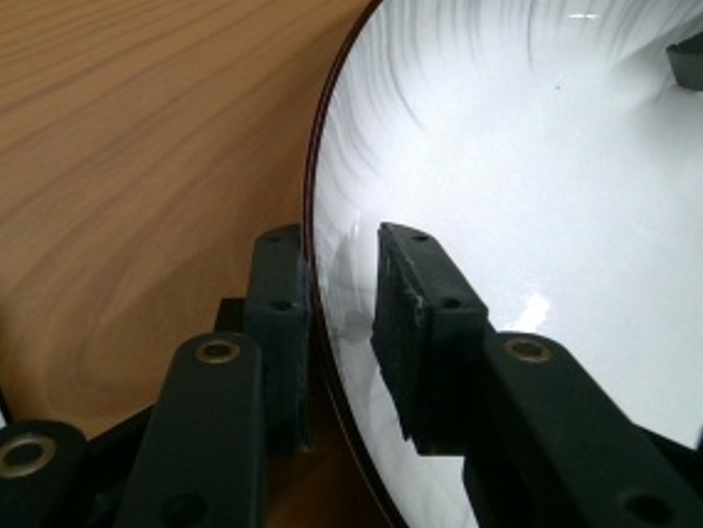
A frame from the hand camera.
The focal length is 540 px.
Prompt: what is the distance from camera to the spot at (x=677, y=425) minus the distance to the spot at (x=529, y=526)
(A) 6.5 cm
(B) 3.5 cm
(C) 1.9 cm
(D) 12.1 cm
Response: A

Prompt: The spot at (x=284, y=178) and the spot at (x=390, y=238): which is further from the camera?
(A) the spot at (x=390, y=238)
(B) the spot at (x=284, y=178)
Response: B

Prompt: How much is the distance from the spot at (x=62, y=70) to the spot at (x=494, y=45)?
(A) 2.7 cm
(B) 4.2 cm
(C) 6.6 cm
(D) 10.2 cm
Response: D

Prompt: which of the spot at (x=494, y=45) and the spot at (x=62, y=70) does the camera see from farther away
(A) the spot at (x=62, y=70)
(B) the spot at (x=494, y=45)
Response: B

